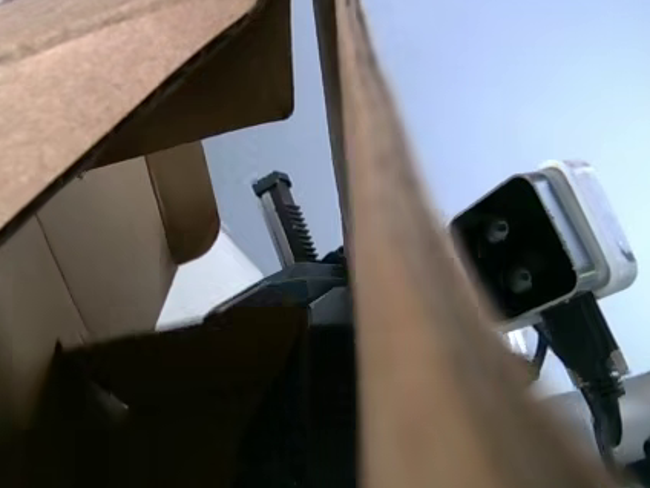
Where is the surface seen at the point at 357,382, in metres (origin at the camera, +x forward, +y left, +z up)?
(0.062, -0.003, -0.014)

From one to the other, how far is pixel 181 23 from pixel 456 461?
0.045 metres

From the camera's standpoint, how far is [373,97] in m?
0.062

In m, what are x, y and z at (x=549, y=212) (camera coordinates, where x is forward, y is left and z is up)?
(0.173, -0.064, 0.009)

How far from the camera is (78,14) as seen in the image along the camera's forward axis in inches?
2.38

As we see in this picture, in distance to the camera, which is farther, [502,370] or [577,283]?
[577,283]

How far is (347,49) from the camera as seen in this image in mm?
64

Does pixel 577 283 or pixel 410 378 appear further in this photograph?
pixel 577 283

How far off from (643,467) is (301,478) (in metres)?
0.300

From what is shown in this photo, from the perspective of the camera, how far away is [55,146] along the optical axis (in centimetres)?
5.3

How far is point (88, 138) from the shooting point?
0.053 meters

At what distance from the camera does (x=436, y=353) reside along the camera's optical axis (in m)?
0.051

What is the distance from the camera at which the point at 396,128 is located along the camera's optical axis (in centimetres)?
6.1

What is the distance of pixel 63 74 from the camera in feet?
0.178

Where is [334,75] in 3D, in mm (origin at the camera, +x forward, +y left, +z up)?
(73, -1, 20)

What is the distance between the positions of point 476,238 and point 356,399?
0.133 meters

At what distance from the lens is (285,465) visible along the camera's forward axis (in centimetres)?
6.3

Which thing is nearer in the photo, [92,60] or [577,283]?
[92,60]

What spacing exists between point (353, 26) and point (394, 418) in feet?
0.132

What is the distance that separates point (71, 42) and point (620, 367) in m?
0.199
